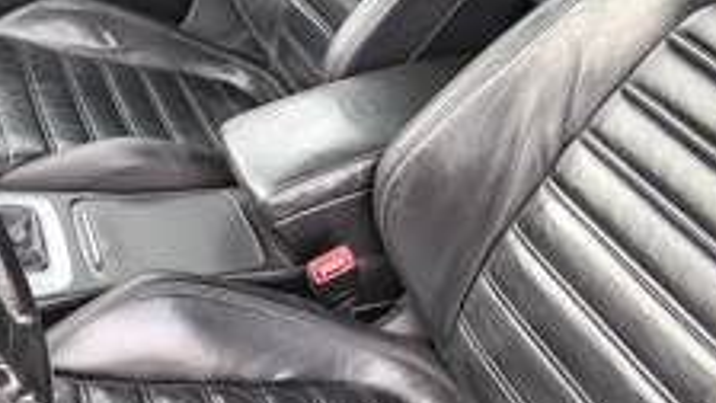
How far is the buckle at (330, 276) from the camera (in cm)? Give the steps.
Edge pixels: (340, 244), (340, 308)
Real size ≈ 7.2 cm
Size in pixels = 308 - 244 = 64 px
Focal length ≈ 960 px
Depth = focal length · real size / size in pixels = 960 · 7.2 / 64 = 108.0 cm
